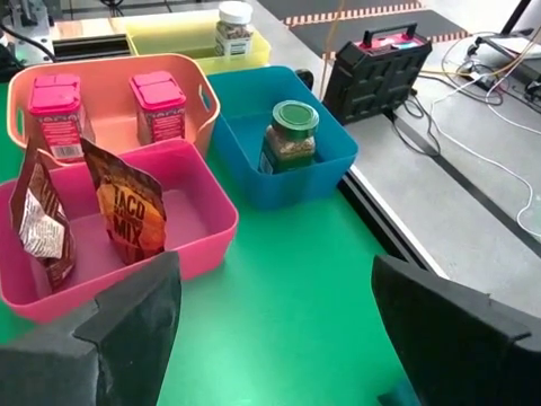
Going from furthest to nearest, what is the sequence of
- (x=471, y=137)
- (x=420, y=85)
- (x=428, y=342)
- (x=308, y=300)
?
(x=420, y=85) → (x=471, y=137) → (x=308, y=300) → (x=428, y=342)

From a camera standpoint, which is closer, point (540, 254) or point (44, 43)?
point (44, 43)

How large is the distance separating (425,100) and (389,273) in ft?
8.115

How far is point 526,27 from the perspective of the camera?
2.851 metres

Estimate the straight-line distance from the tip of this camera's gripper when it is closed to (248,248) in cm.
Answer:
26.9

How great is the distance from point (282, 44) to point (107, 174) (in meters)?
2.457

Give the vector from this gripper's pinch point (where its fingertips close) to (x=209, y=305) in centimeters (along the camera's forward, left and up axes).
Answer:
(22.0, 5.9, -7.4)

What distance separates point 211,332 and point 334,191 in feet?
0.735

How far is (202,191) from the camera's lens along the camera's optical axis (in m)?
0.368

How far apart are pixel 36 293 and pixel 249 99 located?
35.1 centimetres

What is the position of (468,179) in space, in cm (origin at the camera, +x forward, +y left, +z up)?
(186.1, -96.8, 11.3)

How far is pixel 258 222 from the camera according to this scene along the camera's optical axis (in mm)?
401

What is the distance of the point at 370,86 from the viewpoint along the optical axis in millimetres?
1878

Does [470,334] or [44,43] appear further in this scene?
[44,43]

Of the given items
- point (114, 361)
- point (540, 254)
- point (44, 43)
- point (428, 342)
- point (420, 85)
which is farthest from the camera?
point (420, 85)

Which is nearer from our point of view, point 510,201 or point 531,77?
point 510,201

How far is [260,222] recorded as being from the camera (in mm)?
401

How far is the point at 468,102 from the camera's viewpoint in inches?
93.17

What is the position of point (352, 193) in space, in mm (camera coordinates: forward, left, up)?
(434, -94, 11)

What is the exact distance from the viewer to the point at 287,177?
369 millimetres

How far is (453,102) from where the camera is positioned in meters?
2.342

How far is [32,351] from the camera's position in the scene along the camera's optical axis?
0.041 metres

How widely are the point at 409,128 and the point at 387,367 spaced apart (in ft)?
6.460

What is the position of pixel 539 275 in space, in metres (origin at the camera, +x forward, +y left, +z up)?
(1.527, -1.072, -0.291)

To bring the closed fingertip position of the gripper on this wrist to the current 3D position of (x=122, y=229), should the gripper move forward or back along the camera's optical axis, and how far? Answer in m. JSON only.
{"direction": "forward", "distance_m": 0.200}

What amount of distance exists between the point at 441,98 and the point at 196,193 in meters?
2.363

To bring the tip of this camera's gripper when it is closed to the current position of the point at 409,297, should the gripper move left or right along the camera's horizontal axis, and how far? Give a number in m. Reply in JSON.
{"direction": "right", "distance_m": 0.030}
